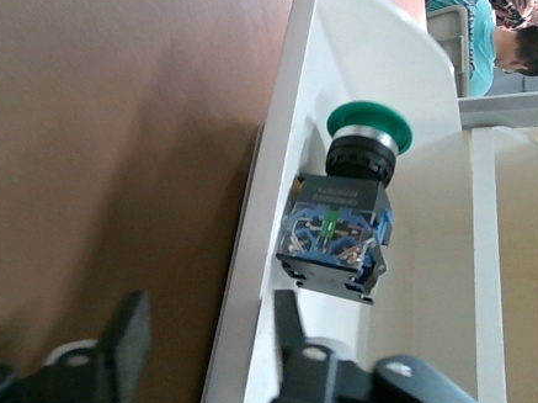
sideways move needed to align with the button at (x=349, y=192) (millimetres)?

Best guess: 57 mm right.

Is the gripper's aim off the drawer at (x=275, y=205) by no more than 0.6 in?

No

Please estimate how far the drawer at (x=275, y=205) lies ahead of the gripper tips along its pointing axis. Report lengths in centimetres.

That'd be 3.3 cm.

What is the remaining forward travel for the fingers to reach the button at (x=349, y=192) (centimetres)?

About 4.8 cm.

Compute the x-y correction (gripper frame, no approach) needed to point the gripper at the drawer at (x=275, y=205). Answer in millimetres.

It's 24 mm right and 31 mm up.

